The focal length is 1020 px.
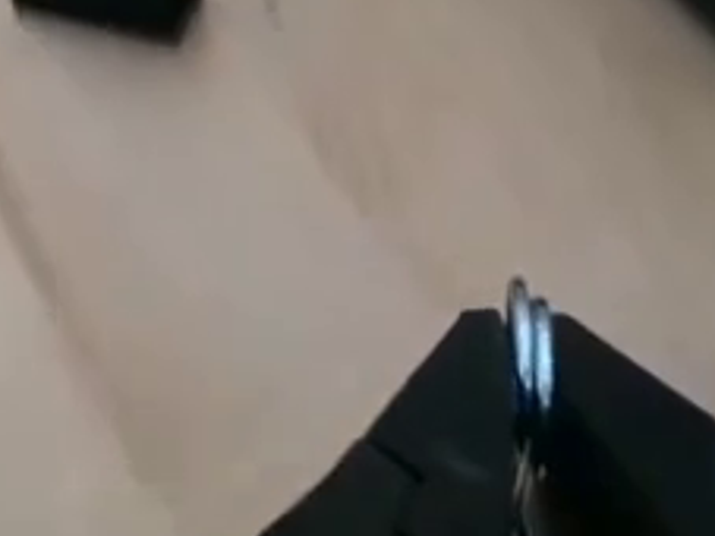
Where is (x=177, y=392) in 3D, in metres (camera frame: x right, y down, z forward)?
(-0.027, 0.019, 0.158)

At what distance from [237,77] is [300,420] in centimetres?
6.6

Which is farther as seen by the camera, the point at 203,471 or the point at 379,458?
the point at 203,471

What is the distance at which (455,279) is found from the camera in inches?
6.50

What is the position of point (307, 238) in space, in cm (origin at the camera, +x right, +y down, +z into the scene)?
(-0.8, -0.5, 16.9)

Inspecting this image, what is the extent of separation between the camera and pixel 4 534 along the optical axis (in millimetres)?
150

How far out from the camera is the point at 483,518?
64 mm

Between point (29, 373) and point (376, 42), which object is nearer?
point (29, 373)

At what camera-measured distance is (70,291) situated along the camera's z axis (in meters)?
0.17

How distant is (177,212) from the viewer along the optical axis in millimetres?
172

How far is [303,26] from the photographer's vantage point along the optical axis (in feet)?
0.62

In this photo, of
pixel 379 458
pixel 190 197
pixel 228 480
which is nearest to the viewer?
pixel 379 458

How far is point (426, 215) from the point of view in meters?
0.17

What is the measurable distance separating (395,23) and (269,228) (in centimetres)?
4.9

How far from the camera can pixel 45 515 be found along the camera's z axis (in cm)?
15.1

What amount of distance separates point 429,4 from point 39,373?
0.316 ft

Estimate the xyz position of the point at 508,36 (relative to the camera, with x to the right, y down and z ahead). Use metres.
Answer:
(0.029, -0.044, 0.187)

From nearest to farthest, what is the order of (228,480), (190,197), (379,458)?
(379,458), (228,480), (190,197)

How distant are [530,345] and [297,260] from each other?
7.7 centimetres

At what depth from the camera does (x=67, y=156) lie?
0.18 m

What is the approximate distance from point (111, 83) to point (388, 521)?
0.14 meters

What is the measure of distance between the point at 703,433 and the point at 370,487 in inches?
1.00

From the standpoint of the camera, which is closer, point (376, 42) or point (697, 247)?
point (697, 247)
